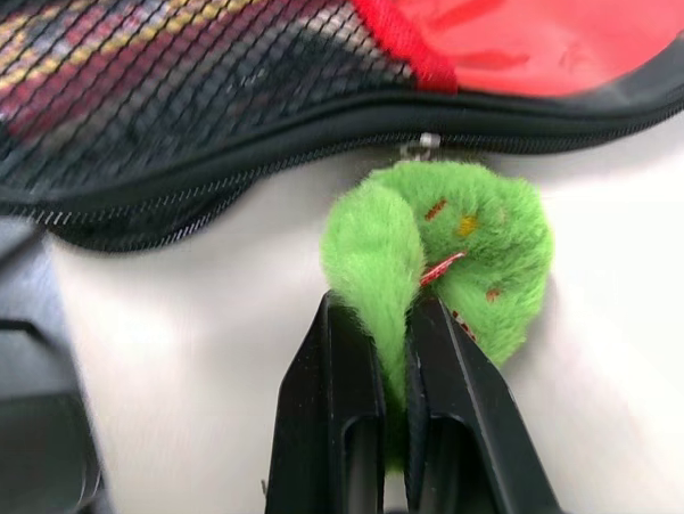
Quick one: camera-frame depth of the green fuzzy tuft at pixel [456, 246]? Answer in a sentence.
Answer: The depth at the green fuzzy tuft at pixel [456, 246] is 0.098 metres.
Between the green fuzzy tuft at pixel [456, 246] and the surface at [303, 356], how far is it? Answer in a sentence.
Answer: Going straight from the surface at [303, 356] to the green fuzzy tuft at pixel [456, 246] covers 0.045 metres.
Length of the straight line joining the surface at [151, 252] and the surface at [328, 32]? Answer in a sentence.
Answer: Measured point to point, the surface at [151, 252] and the surface at [328, 32] are 0.078 metres apart.
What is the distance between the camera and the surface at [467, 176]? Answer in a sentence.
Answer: From the lens, the surface at [467, 176] is about 0.096 metres away.
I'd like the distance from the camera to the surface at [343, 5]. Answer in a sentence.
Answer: From the lens, the surface at [343, 5] is about 0.123 metres away.
